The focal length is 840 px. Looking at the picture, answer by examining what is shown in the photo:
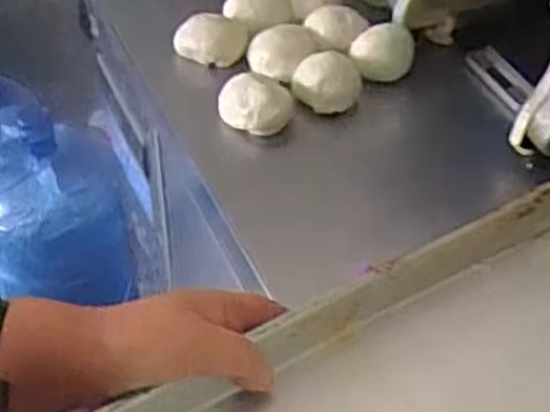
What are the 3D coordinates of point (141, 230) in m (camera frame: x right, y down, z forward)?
(-0.189, 0.035, 1.192)

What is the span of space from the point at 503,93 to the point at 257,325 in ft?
1.73

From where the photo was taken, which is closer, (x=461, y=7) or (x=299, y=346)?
(x=299, y=346)

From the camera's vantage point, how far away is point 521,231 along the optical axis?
1.755ft

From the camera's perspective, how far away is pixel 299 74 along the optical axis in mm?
830

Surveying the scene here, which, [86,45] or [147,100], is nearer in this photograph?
[147,100]

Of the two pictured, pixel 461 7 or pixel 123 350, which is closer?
pixel 123 350

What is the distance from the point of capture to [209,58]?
877mm

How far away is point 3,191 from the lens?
1.31 m

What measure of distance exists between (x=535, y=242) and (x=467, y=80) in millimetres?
366

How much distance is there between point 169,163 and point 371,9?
287mm

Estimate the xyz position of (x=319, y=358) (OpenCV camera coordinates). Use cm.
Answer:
(2.5, 8.7, 47.5)

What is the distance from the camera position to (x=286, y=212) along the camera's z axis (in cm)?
94.4

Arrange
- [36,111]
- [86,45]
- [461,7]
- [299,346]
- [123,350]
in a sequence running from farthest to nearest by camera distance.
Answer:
1. [86,45]
2. [36,111]
3. [461,7]
4. [299,346]
5. [123,350]

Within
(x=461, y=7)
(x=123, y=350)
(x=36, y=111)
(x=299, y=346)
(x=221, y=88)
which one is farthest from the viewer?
(x=36, y=111)

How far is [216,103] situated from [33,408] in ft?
1.55

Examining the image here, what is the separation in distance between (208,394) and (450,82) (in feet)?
1.78

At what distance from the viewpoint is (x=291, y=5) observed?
909 millimetres

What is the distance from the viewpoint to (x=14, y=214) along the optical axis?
1.31 m

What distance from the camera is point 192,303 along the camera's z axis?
0.42 metres

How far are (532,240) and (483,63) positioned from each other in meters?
0.38

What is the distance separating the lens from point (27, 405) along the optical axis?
42.8 cm

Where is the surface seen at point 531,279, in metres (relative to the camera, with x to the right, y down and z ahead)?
(0.156, 0.044, 0.512)
